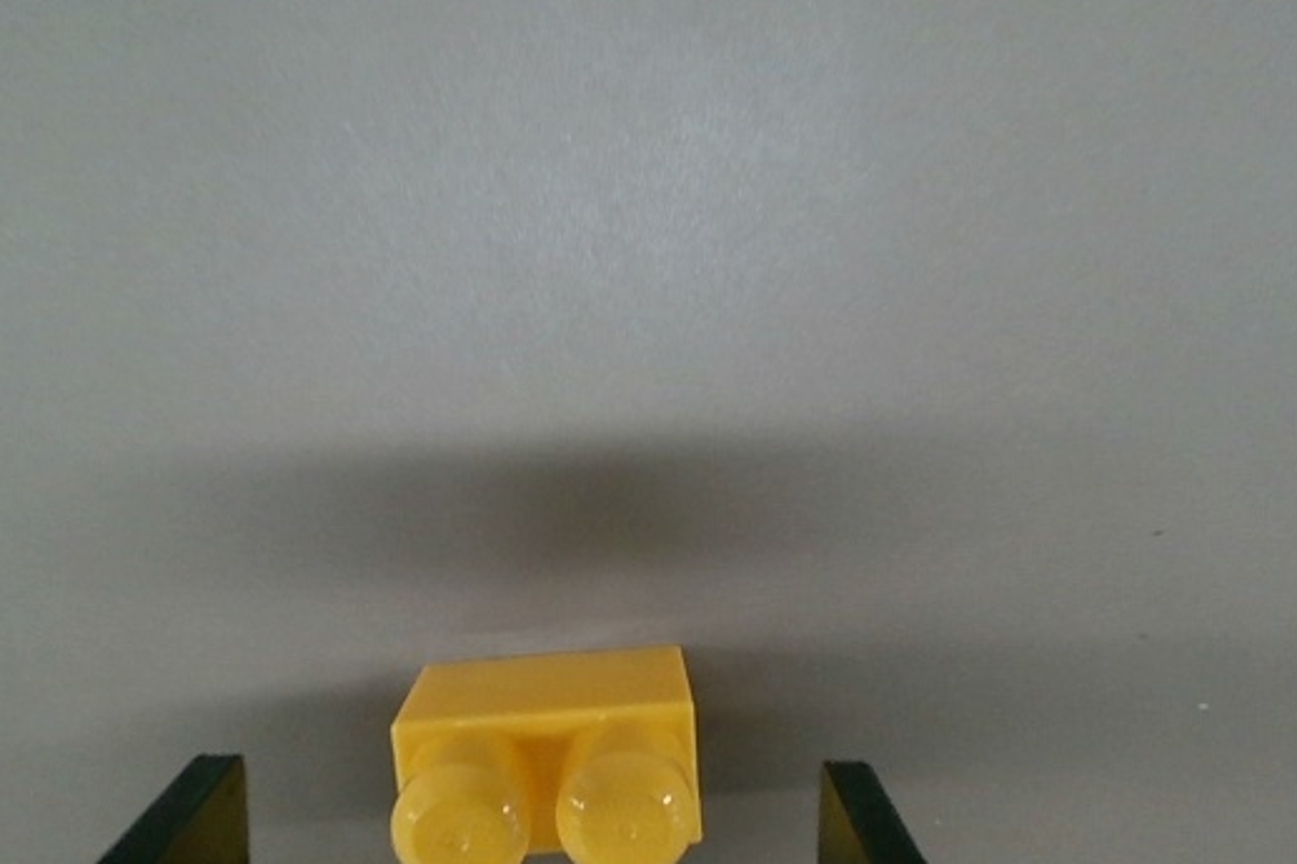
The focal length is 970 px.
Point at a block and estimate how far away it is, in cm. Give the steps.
Position in the image: (549, 752)
Edges: (534, 658), (548, 853)
Span in pixels = √((548 − 534)² + (853 − 658)²) = 196 px
Real span ≈ 4.2 cm
Depth = focal length × real span ÷ span in pixels = 970 × 4.2 ÷ 196 = 20.8 cm
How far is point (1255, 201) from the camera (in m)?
0.221
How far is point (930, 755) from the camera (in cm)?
23.3
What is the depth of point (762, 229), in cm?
22.1
